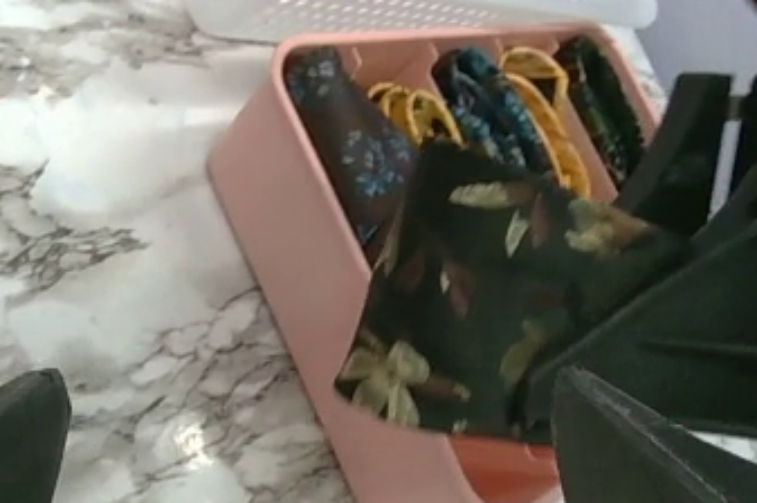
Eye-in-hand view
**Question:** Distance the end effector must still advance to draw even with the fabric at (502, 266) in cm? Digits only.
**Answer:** 6.7

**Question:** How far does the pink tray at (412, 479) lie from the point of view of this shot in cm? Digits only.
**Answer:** 38.0

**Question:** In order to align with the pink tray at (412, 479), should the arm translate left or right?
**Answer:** right

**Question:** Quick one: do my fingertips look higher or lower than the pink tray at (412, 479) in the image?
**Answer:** higher

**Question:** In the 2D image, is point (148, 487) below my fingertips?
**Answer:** yes

